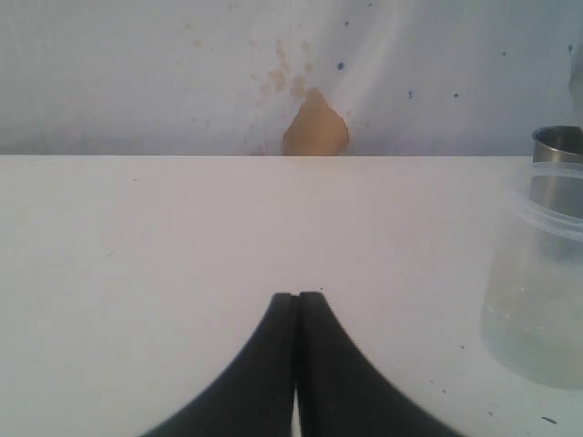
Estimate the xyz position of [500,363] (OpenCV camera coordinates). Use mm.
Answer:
(162, 127, 348)

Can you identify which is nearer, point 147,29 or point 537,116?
point 147,29

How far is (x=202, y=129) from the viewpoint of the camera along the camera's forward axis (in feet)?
2.306

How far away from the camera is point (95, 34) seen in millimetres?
612

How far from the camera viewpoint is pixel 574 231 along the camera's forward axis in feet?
0.916

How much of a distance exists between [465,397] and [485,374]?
28mm

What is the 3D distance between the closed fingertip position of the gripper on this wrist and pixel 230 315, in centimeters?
28.3

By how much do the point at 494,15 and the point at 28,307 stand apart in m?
0.638

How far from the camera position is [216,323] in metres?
0.382

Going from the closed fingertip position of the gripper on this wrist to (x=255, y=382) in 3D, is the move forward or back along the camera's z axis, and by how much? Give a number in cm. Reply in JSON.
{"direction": "back", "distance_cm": 4.4}

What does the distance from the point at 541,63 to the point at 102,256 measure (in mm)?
631

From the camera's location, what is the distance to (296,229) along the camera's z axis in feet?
1.653

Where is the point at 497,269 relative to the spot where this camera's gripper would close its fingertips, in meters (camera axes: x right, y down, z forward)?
(0.157, 0.022, 0.224)

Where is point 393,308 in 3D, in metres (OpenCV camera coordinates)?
(0.092, 0.097, 0.398)

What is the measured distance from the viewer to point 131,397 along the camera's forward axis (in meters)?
0.328

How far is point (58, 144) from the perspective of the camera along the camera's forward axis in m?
0.718

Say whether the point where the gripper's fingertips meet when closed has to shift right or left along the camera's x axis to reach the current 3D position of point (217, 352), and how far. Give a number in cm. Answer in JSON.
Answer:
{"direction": "left", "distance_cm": 5.9}

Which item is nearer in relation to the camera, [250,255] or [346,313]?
[346,313]

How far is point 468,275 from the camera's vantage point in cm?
43.5

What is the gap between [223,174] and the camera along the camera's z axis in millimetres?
633

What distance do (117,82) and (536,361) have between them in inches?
24.03

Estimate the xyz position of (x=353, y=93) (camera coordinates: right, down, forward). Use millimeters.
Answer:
(95, -156, 666)

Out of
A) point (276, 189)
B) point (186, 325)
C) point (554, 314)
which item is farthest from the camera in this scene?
point (276, 189)

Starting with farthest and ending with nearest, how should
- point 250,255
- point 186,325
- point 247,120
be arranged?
point 247,120, point 250,255, point 186,325

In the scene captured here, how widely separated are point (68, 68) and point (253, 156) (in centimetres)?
29.0

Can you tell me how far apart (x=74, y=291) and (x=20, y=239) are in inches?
4.90
